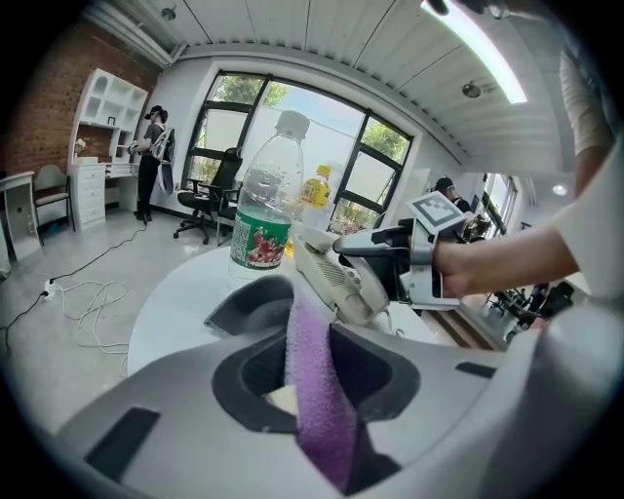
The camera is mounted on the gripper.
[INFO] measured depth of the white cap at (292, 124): 12.3cm.
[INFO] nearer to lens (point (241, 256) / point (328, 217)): Point (241, 256).
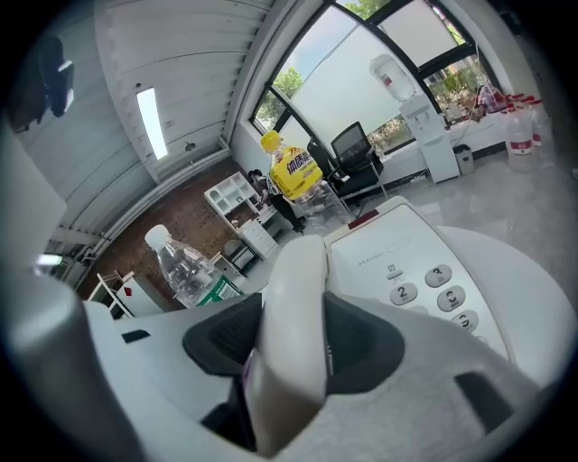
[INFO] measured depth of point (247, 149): 286.2cm.
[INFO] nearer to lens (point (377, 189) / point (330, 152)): Point (377, 189).
